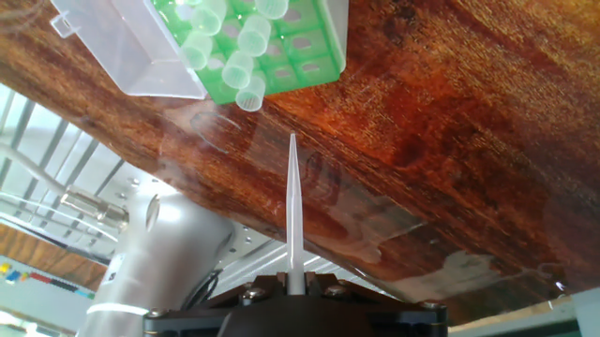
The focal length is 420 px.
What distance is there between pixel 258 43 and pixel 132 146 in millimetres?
355

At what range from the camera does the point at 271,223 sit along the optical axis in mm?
601

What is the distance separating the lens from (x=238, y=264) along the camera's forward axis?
0.71 m

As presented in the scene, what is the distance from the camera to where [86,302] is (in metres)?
1.17

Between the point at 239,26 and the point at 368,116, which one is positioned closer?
the point at 239,26

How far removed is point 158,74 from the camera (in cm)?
32.3

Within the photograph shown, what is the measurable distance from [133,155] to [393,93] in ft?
1.06

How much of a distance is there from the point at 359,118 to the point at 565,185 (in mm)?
245

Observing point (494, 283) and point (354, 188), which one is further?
point (494, 283)

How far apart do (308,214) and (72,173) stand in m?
0.32

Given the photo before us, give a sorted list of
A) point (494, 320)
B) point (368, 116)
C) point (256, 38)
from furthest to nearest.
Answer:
1. point (494, 320)
2. point (368, 116)
3. point (256, 38)

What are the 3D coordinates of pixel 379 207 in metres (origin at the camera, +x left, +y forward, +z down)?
(-0.098, 0.544, 0.055)

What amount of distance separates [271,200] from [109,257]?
1.260 ft

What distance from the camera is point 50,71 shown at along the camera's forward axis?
0.44m

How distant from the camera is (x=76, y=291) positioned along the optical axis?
1.12 meters

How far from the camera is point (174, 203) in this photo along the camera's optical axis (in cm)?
55.6

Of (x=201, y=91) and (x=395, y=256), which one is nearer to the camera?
(x=201, y=91)

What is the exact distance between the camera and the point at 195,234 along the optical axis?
556mm

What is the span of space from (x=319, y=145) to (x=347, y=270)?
0.28 metres

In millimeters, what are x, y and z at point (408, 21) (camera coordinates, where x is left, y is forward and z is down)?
(-87, 352, -119)

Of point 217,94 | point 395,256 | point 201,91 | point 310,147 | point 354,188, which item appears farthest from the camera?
point 395,256

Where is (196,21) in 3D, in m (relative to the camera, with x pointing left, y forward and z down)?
(0.052, 0.207, -0.070)

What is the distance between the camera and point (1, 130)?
1.722ft
